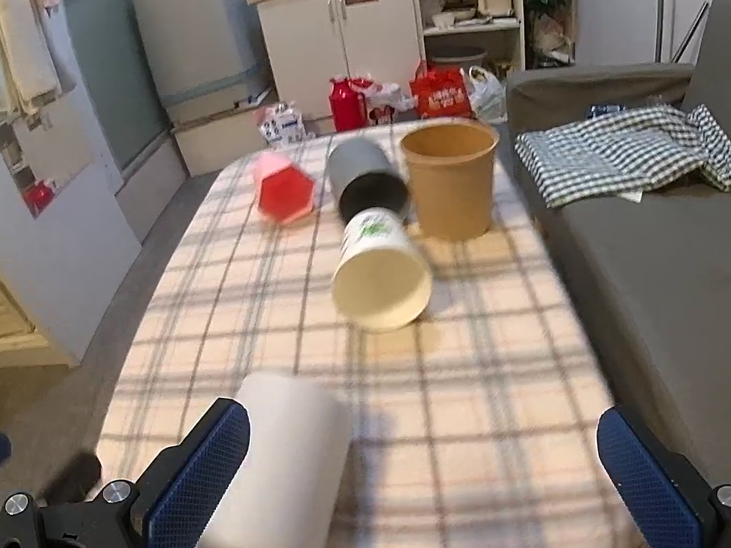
> Find the true width of the brown paper tub. [centimetres] Digits only.
7.2
> I want to know how far the grey cup at [363, 178] is from the camera. [centimetres] Digits only.
38.9
> camera to the plain white cup at [269, 527] distance pls
[centimetres] Digits only.
15.6
